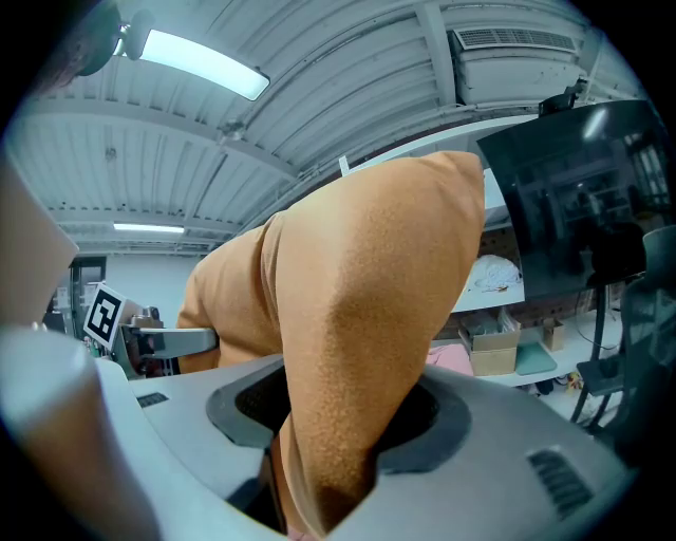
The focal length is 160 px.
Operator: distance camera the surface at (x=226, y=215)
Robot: That's 260.4cm.
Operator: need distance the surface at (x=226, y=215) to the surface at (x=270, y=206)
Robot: Close to 127.0cm.
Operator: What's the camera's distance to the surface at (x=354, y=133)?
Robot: Maybe 149.1cm.
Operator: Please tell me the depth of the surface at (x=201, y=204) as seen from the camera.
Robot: Depth: 205.5cm.
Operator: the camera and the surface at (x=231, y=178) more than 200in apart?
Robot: No
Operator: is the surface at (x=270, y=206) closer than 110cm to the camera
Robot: No
